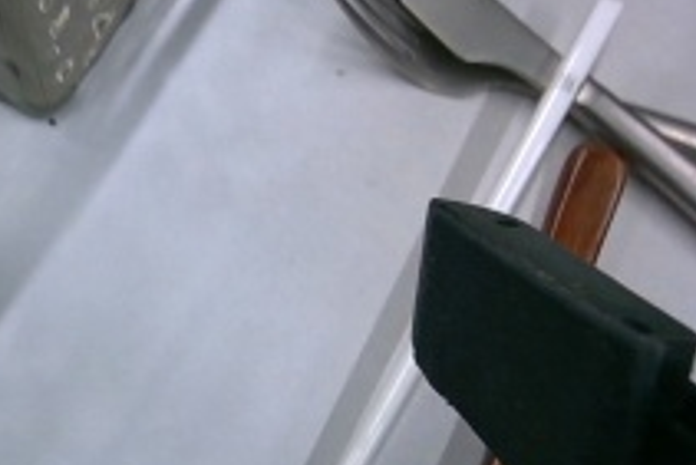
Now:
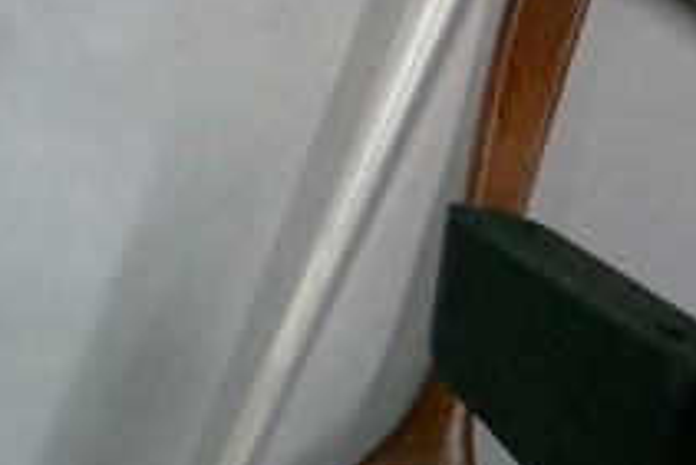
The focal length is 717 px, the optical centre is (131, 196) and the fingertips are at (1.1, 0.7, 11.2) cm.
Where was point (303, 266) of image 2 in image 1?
[382, 373]
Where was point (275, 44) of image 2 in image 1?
[374, 199]
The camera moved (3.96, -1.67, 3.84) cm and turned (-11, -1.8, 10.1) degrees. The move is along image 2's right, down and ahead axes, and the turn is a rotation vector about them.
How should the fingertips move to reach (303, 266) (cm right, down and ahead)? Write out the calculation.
In image 1: (382, 373)
Lens distortion: small
Corrected for the turn = (382, 373) rotated by (11, 1.8, -10.1) degrees = (417, 186)
Disparity in x = 417 − 303 = 114 px
Pixels from centre = 417 − 131 = 286 px
Depth = (focal length × move right − pixels from centre × move ahead) / disparity = (717 × 3.96 − 286 × 3.84) / 114 = (2839.32 − 1098.24) / 114 = 1741.08 / 114 = 15.3 cm
Right of the camera = (x − centre x) × depth / focal length = (303 − 131) × 15.3 / 717 = 3.7 cm
Down from the camera = (y − centre y) × depth / focal length = (266 − 196) × 15.3 / 717 = 1.5 cm
Offset = (right, down, depth) − fingertips = (3.7, 1.5, 15.3) − (1.1, 0.7, 11.2) = (2.6, 0.8, 4.1) cm
Between the fingers? no
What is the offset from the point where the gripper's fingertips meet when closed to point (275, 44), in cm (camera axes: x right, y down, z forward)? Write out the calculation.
In image 1: (374, 199)
Lens distortion: small
Corrected for the turn = (374, 199) rotated by (11, 1.8, -10.1) degrees = (390, 13)
Disparity in x = 390 − 275 = 115 px
Pixels from centre = 390 − 131 = 259 px
Depth = (focal length × move right − pixels from centre × move ahead) / disparity = (717 × 3.96 − 259 × 3.84) / 115 = (2839.32 − 994.56) / 115 = 1844.76 / 115 = 16.0 cm
Right of the camera = (x − centre x) × depth / focal length = (275 − 131) × 16.0 / 717 = 3.2 cm
Down from the camera = (y − centre y) × depth / focal length = (44 − 196) × 16.0 / 717 = -3.4 cm
Offset = (right, down, depth) − fingertips = (3.2, -3.4, 16.0) − (1.1, 0.7, 11.2) = (2.1, -4.1, 4.8) cm
Between the fingers? no
